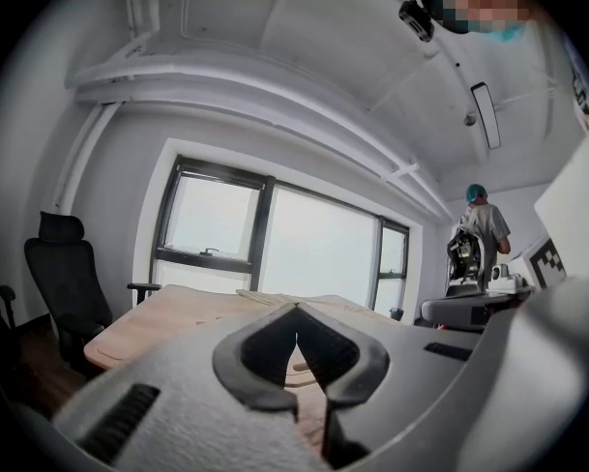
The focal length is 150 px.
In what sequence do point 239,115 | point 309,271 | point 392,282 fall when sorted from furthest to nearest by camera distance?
point 392,282
point 309,271
point 239,115

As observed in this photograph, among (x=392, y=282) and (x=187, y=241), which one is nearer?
(x=187, y=241)

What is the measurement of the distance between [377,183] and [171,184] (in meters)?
2.230

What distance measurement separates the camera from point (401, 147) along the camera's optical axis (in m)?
1.740

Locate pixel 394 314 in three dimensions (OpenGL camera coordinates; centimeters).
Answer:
(165.6, -132.5, -200.5)

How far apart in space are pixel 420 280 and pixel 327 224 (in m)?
2.075

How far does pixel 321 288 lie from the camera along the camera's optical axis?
167.3cm

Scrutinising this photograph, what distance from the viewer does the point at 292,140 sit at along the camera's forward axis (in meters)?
1.157

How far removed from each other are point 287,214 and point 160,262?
1.327 metres

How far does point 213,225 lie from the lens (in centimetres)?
125.3

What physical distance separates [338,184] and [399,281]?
7.444 feet

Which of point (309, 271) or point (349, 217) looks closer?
point (309, 271)

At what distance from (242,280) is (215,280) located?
25.2 centimetres

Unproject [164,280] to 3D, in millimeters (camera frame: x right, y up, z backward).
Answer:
(-1165, -407, -1033)

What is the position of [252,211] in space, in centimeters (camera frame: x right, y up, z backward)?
(-40.8, 24.2, -138.7)

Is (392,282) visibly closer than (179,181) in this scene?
No

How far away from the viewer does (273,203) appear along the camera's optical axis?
1.468 meters

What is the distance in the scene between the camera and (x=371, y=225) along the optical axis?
2.077 meters

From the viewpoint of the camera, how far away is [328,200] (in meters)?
1.704

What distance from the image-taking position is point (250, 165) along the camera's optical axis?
1218 millimetres

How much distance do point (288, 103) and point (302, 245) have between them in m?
1.308

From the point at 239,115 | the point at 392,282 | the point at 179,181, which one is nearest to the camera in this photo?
the point at 239,115

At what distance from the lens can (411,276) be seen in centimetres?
221.5
